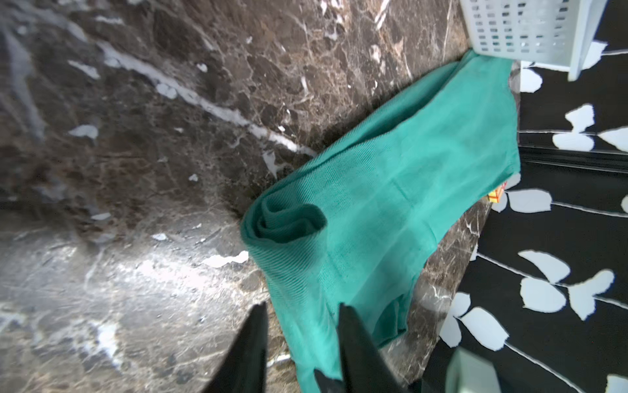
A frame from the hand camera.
(1) Determine whether pixel <416, 251> is located at a distance greater than 40 cm from the camera.
Solution: No
(2) How much distance separates the camera from pixel <117, 69>? I need it in cm. Roughly is fine.
Solution: 9
(3) Compared with pixel <123, 37>, is pixel <389, 41> farther from the camera?
Solution: Yes
(4) what is distance between pixel <147, 355> and pixel <117, 69>
I need it in cm. Roughly is fine.
Solution: 14
(5) Which of pixel <147, 355> and pixel <64, 377> is at the front, depth-wise?
Solution: pixel <64, 377>
(6) What's the depth to pixel <204, 252>? I need it in cm. Roughly is fine.
Solution: 13
